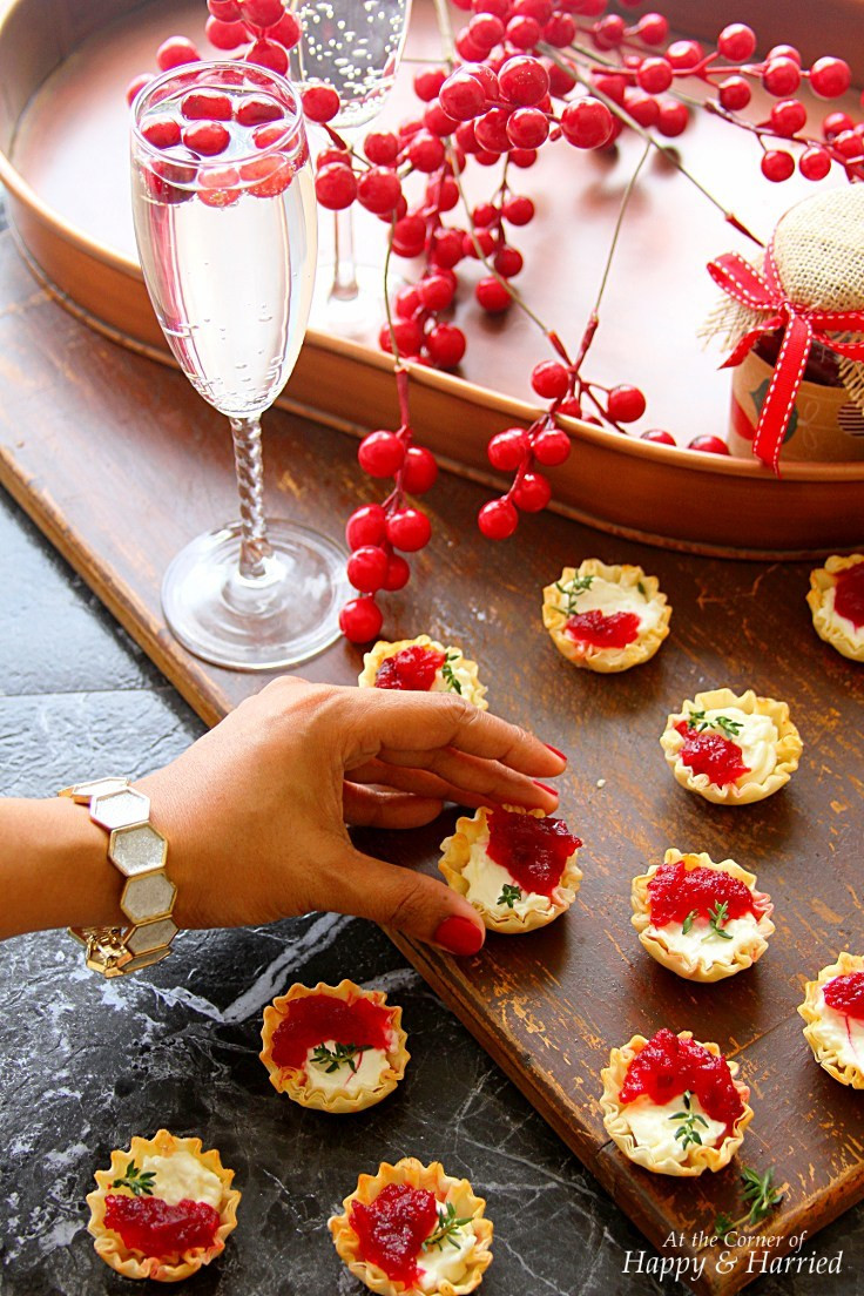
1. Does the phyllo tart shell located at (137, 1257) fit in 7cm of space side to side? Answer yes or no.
yes
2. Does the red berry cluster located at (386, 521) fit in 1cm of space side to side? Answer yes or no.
no
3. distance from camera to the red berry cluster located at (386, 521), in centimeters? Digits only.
77.2
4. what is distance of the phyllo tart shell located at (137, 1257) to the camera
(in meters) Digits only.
0.623
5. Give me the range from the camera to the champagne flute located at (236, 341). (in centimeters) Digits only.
67.4
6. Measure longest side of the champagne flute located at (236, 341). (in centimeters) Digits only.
18.7
